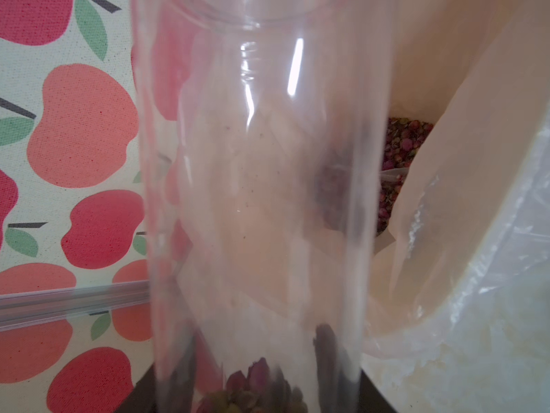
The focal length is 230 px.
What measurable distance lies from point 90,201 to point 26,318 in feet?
0.782

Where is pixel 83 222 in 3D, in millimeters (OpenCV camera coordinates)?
(-359, 29, 402)

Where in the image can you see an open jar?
(258, 214)

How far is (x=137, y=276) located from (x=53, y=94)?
1.346 ft

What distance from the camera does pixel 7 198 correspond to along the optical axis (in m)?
0.311

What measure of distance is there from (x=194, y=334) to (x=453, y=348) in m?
0.316

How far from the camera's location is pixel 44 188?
33.6cm

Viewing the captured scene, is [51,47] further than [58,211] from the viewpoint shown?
No

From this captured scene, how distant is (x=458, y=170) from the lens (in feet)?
0.360

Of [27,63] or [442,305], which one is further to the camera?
[27,63]

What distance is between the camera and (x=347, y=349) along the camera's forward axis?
0.133 meters

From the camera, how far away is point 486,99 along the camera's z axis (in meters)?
0.111

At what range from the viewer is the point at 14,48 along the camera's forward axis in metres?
0.251

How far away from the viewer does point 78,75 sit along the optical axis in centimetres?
30.2

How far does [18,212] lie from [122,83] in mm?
251

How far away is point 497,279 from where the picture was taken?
0.300 feet

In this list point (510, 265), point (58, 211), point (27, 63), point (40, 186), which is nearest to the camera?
point (510, 265)

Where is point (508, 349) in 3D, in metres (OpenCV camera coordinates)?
(0.253, 0.146, 0.278)
